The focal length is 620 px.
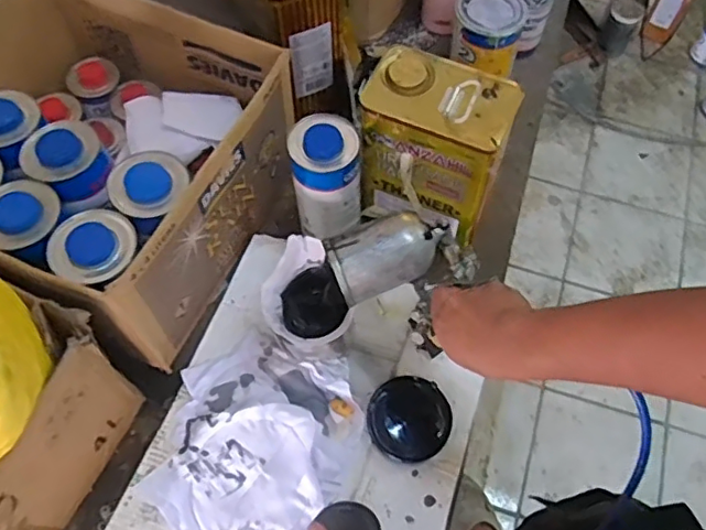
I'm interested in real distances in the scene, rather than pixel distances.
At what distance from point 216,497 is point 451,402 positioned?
11.40 inches

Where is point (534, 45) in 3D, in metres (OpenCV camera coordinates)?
(0.300, -0.359, 0.998)

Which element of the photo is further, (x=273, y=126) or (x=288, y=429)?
(x=273, y=126)

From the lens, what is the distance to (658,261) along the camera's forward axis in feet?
5.30

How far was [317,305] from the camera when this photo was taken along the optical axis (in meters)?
0.73

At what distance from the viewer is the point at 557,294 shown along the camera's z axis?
157.6 cm

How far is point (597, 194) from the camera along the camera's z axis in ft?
5.67

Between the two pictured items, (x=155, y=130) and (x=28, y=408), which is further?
(x=155, y=130)

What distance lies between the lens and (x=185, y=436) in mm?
741

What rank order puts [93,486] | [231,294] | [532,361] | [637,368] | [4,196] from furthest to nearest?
[231,294] > [93,486] > [4,196] > [532,361] > [637,368]

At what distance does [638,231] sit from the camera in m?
1.67

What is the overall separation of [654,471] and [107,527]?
1.19m

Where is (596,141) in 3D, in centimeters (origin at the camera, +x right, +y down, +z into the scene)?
(73.1, -36.9, 180.9)

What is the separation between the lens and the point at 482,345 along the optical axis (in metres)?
0.55

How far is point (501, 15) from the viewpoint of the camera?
2.948 ft

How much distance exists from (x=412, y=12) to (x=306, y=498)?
0.78m

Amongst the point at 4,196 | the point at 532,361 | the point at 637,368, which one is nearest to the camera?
the point at 637,368

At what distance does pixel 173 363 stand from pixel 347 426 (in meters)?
0.24

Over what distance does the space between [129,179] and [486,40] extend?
0.54 metres

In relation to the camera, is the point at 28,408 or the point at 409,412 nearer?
the point at 28,408

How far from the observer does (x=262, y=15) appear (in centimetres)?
84.8

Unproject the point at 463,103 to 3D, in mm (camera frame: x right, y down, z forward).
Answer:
(123, -179, 679)

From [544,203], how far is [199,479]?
1287 mm
